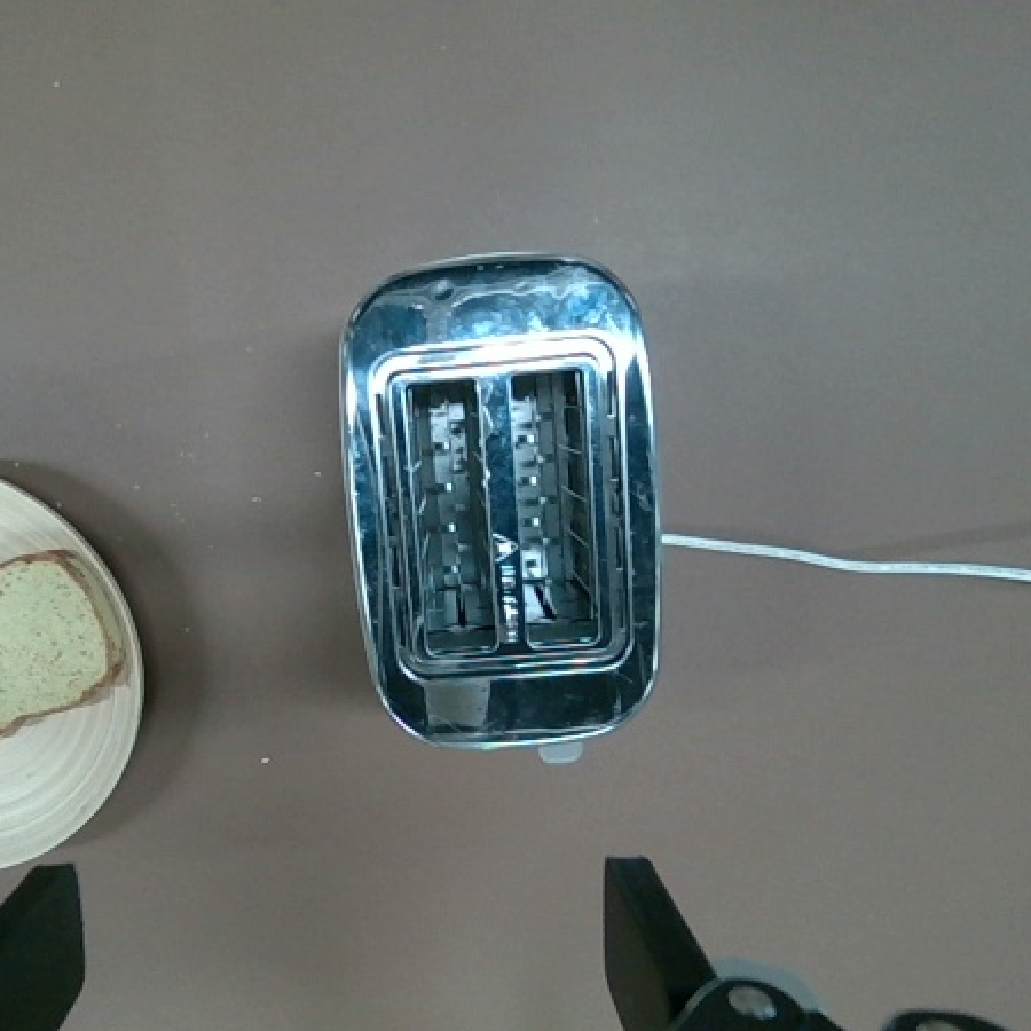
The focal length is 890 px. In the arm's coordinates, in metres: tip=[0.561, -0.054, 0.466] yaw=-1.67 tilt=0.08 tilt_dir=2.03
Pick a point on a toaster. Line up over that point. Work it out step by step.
Toaster: pixel (505, 502)
Spot straight below the gripper: (415, 580)
Offset right in the image ≈ 0.045 m
Offset up in the image ≈ 0.038 m
Image right, in the arm's axes = (cos(yaw), sin(yaw)) = (cos(-1.67), sin(-1.67)) = (-0.099, -0.995)
Image up, in the arm's axes = (-sin(yaw), cos(yaw)) = (0.995, -0.099)
Move = offset right * image right + offset up * image up = 0.045 * (-0.099, -0.995) + 0.038 * (0.995, -0.099) = (0.033, -0.049) m
New position = tip + move = (0.561, -0.054) + (0.033, -0.049) = (0.594, -0.103) m
Distance to move = sqrt(0.033^2 + (-0.049)^2) = 0.059 m
Already lined up (within 0.02 m)? 0.059 >= 0.02, so no
